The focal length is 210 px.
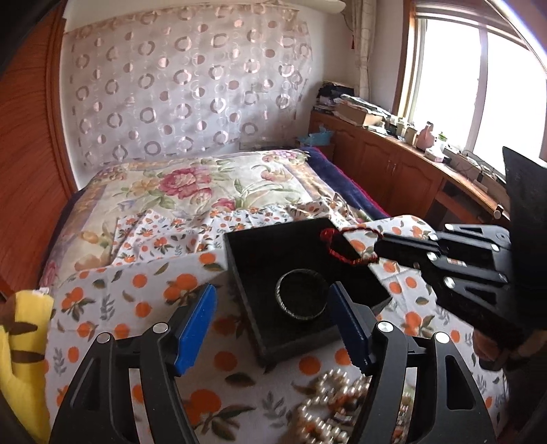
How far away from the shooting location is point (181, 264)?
0.245 m

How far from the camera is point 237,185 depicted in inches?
37.51

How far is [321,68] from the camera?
5.378ft

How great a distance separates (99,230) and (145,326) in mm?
661

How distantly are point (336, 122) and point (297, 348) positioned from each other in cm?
196.9

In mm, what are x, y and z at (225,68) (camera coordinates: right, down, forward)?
(-418, -1433, 1384)

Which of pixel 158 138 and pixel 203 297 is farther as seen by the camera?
pixel 158 138

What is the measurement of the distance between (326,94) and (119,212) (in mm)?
2055

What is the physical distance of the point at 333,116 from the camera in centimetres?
171.1

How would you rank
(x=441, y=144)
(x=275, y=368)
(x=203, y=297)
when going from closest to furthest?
(x=203, y=297), (x=275, y=368), (x=441, y=144)

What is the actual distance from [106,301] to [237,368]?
0.176 m

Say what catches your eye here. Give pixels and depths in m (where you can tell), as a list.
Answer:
- open black box (267,249): 0.239 m
- floral bedspread (191,184): 0.928 m
- yellow plush toy (24,359)
- red cord (327,235)
- dark bangle (301,297)

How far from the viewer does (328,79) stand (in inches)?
68.63

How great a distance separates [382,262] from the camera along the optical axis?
27.8 cm

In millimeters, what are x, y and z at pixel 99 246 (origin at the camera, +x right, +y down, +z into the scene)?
(-590, 48, 536)

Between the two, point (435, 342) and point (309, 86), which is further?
point (309, 86)

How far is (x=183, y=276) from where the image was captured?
23.3 cm

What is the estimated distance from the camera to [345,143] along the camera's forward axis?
5.428 ft
